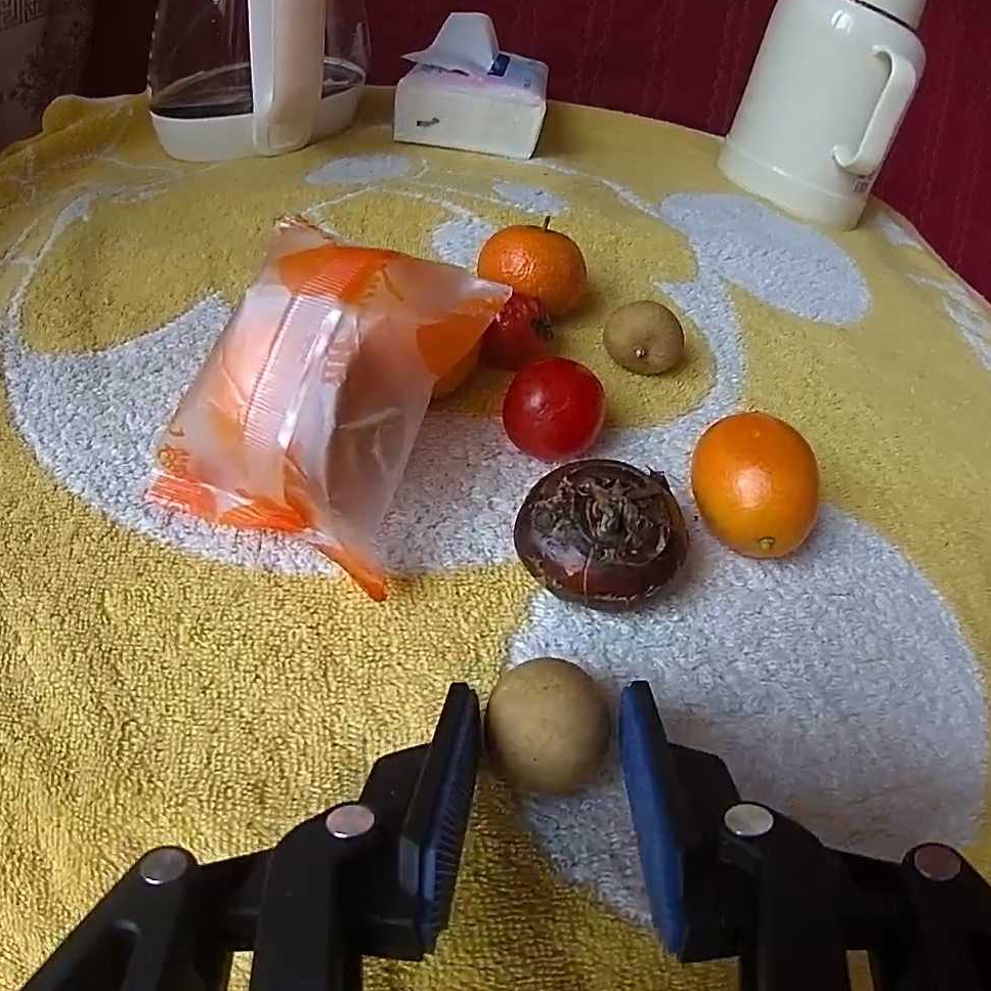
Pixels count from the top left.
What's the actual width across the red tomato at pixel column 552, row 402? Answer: Approx. 2.8 cm.
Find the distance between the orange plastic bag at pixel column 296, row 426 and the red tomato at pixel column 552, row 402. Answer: Approx. 7.3 cm.
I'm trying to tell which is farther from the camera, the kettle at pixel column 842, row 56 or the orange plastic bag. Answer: The kettle.
